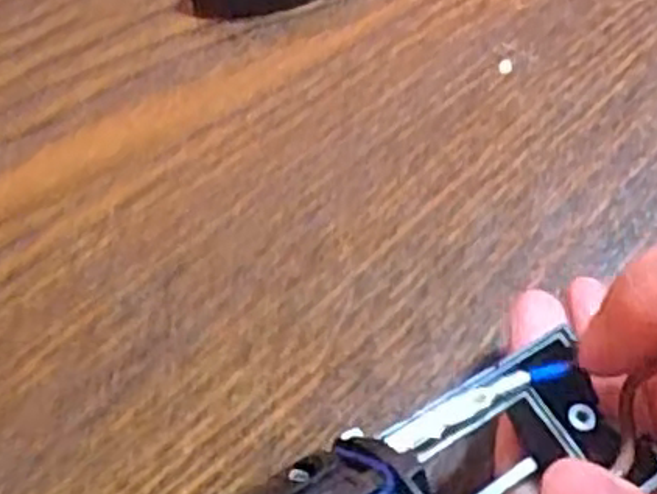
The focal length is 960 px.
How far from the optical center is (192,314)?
212 millimetres

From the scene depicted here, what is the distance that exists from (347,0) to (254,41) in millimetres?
29

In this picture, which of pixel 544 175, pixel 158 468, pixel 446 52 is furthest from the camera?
pixel 446 52

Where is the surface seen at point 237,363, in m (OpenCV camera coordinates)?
(-0.019, 0.024, 0.205)

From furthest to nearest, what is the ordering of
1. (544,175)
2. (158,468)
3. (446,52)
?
(446,52) → (544,175) → (158,468)

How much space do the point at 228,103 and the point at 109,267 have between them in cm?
5.3

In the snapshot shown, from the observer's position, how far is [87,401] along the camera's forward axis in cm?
20.3

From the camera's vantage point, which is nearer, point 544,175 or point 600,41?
point 544,175

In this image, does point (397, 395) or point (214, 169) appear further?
point (214, 169)

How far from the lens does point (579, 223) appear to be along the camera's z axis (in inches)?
8.65

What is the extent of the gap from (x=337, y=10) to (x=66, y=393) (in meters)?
0.122

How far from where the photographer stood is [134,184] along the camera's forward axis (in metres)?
0.232

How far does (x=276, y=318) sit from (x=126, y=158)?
0.191 feet

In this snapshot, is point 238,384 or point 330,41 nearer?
point 238,384

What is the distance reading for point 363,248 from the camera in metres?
0.219

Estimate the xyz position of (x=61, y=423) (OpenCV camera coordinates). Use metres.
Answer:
(-0.053, 0.035, 0.201)

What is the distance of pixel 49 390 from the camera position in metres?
0.205

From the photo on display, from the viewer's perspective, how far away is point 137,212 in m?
0.228

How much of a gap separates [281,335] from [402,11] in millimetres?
102

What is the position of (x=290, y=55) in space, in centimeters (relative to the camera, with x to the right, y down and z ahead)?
(-1.0, -5.0, 25.2)

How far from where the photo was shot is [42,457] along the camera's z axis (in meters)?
0.197

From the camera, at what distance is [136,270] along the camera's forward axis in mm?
219

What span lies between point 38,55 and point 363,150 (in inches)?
3.54
